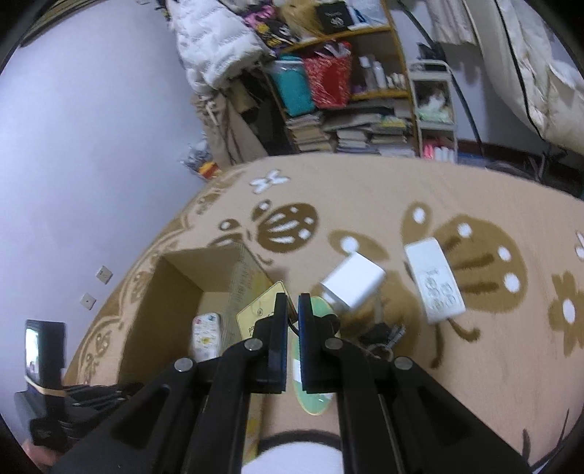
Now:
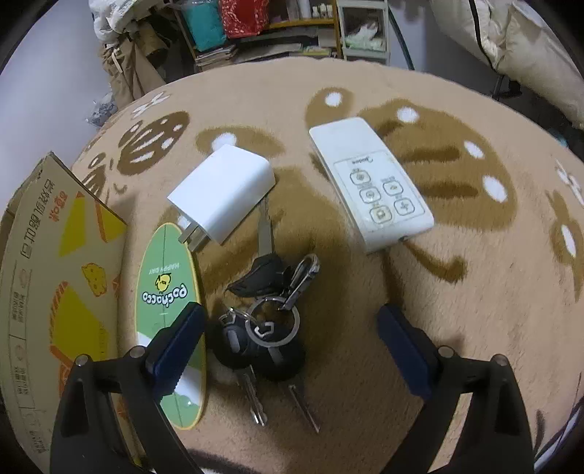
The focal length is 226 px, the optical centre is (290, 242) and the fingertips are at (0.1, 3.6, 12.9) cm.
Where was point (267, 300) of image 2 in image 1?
[377, 345]
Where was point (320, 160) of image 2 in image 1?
[410, 268]
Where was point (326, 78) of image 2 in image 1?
[413, 190]
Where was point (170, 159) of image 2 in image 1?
[310, 249]
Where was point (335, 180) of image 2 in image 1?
[417, 282]
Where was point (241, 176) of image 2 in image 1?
[370, 279]
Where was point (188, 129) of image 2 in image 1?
[319, 226]
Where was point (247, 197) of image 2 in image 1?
[372, 291]
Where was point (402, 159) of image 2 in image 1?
[455, 268]
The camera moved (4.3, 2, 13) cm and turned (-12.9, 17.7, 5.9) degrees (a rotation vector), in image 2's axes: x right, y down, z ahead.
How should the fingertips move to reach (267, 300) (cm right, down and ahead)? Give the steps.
In image 1: (377, 345)
Lens distortion: too large to triangulate
Depth by eye ≈ 12.2 cm
Right of the camera ≈ -1.3 cm
Down from the camera ≈ 3.3 cm
Offset = (right, down, depth) − fingertips = (-1.3, 3.3, 12.2) − (0.1, 3.6, 12.9) = (-1.4, -0.3, -0.7) cm
Would closing now pinch that exact spot? yes
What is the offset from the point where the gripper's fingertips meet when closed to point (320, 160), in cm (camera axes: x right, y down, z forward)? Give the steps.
In image 1: (410, 268)
Lens distortion: too large to triangulate
Depth by eye ≈ 16.3 cm
Right of the camera ≈ 2.3 cm
Down from the camera ≈ -6.2 cm
Offset = (right, down, depth) − fingertips = (2.3, -6.2, 16.3) − (0.1, 3.6, 12.9) = (2.2, -9.8, 3.4) cm
Would closing now pinch that exact spot? no
